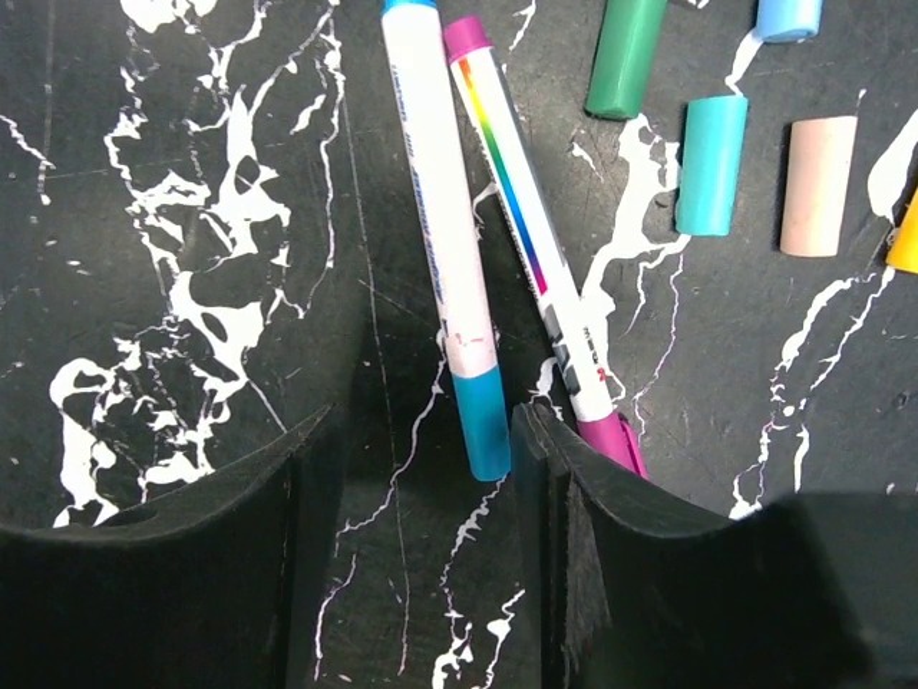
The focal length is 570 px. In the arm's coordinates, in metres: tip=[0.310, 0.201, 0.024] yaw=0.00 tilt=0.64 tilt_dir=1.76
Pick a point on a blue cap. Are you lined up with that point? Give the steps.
Blue cap: pixel (479, 395)
Spot straight below the gripper: (434, 401)
Gap right in the picture ≈ 0.013 m
Gap up in the picture ≈ 0.006 m
Picture right, in the arm's axes = (cos(yaw), sin(yaw)) = (cos(0.00), sin(0.00)) = (1.000, 0.000)
Picture up, in the arm's axes = (-sin(yaw), cos(yaw)) = (0.000, 1.000)
Move = gap right × picture right + gap up × picture up = 0.013 × (1.000, 0.000) + 0.006 × (0.000, 1.000) = (0.013, 0.006) m
New position = tip + move = (0.310, 0.201) + (0.013, 0.006) = (0.323, 0.207) m
Length of the move = √(0.013² + 0.006²) = 0.014 m
Lined up (within 0.02 m)? 0.014 < 0.02, so yes
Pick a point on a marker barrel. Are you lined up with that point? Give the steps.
Marker barrel: pixel (412, 32)
Spot straight below the gripper: (434, 401)
Gap right in the picture ≈ -0.003 m
Gap up in the picture ≈ 0.090 m
Picture right, in the arm's axes = (cos(yaw), sin(yaw)) = (cos(0.00), sin(0.00)) = (1.000, 0.000)
Picture up, in the arm's axes = (-sin(yaw), cos(yaw)) = (0.000, 1.000)
Move = gap right × picture right + gap up × picture up = -0.003 × (1.000, 0.000) + 0.090 × (0.000, 1.000) = (-0.003, 0.090) m
New position = tip + move = (0.310, 0.201) + (-0.003, 0.090) = (0.307, 0.291) m
Length of the move = √((-0.003)² + 0.090²) = 0.090 m
Lined up (within 0.02 m)? 0.090 ≥ 0.02, so no
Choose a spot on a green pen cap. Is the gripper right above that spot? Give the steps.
Green pen cap: pixel (610, 71)
Spot straight below the gripper: (434, 401)
Gap right in the picture ≈ 0.041 m
Gap up in the picture ≈ 0.083 m
Picture right, in the arm's axes = (cos(yaw), sin(yaw)) = (cos(0.00), sin(0.00)) = (1.000, 0.000)
Picture up, in the arm's axes = (-sin(yaw), cos(yaw)) = (0.000, 1.000)
Move = gap right × picture right + gap up × picture up = 0.041 × (1.000, 0.000) + 0.083 × (0.000, 1.000) = (0.041, 0.083) m
New position = tip + move = (0.310, 0.201) + (0.041, 0.083) = (0.351, 0.284) m
Length of the move = √(0.041² + 0.083²) = 0.093 m
Lined up (within 0.02 m)? 0.093 ≥ 0.02, so no
